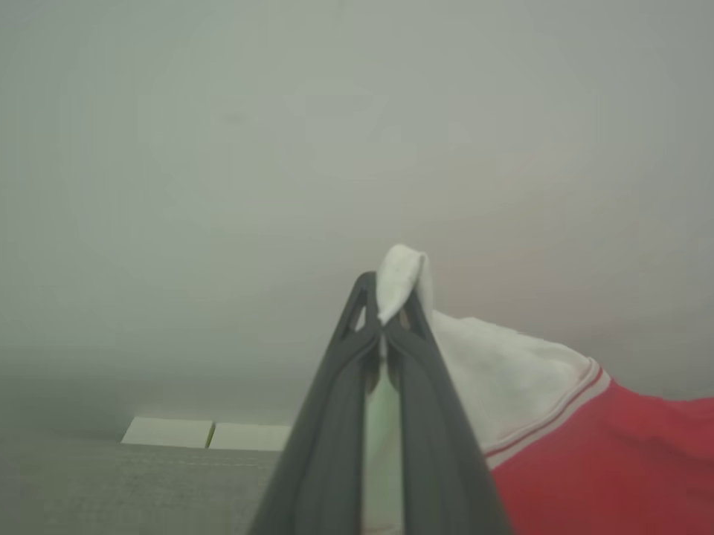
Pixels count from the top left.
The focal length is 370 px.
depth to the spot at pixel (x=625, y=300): 30.3 cm
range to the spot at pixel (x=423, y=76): 22.4 cm
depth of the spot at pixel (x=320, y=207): 28.0 cm
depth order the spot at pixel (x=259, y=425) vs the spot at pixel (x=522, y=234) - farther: the spot at pixel (x=259, y=425)
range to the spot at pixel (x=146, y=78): 24.2 cm
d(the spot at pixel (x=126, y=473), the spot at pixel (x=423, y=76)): 30.1 cm
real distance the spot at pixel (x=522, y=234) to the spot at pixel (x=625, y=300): 12.7 cm
